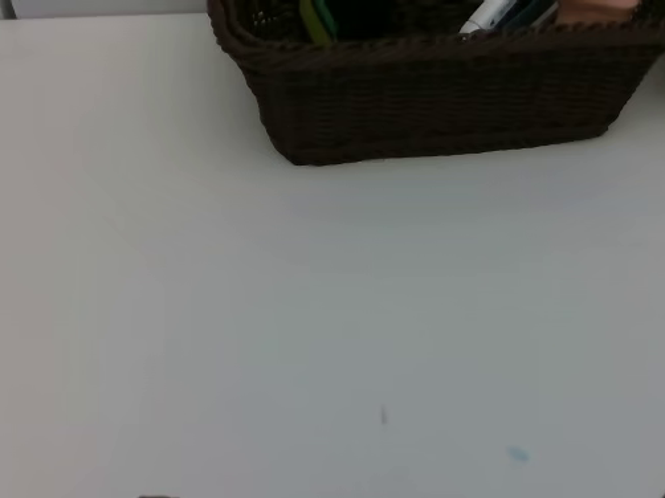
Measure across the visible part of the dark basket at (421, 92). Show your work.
True size ≈ 25.2 cm
Opposite edges: (247, 82), (639, 82)
Apparent size = 639 - 247 = 392 px
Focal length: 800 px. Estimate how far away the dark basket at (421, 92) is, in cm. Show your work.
Distance = focal length * true size / apparent size = 800 * 25.2 / 392 = 51.4 cm
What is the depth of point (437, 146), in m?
0.551
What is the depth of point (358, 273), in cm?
49.1
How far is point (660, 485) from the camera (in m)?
0.413
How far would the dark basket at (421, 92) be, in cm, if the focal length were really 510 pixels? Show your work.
Distance = focal length * true size / apparent size = 510 * 25.2 / 392 = 32.8 cm
